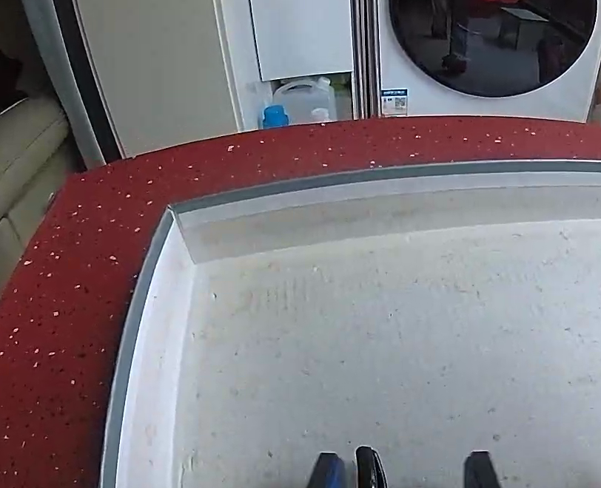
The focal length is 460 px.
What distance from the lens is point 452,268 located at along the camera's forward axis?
0.187 metres

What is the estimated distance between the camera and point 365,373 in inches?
6.16

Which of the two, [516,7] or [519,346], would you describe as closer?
[519,346]

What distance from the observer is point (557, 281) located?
172 millimetres

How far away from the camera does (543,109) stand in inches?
41.50

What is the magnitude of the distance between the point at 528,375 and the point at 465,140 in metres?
0.181

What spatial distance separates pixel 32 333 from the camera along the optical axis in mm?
216

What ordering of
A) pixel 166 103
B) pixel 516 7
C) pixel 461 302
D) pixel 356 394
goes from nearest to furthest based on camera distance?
1. pixel 356 394
2. pixel 461 302
3. pixel 166 103
4. pixel 516 7

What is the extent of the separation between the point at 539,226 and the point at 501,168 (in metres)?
0.038

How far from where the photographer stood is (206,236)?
206 millimetres

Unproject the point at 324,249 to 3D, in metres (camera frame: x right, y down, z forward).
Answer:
(0.011, 0.003, 0.208)

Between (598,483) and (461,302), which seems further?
(461,302)

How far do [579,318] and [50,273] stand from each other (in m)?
0.281

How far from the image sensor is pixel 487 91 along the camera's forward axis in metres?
1.044

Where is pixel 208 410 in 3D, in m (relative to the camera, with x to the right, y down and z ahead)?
(-0.035, 0.059, 0.157)

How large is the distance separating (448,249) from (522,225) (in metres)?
0.042

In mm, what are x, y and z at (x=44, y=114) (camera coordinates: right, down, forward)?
(-513, -278, 782)

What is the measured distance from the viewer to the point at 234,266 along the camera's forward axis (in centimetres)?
21.1

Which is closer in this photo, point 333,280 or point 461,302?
point 461,302

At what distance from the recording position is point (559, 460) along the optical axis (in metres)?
0.116

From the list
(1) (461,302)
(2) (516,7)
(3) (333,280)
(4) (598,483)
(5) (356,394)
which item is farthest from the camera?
(2) (516,7)

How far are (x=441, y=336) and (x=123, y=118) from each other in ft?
2.765

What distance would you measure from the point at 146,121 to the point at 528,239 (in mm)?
809
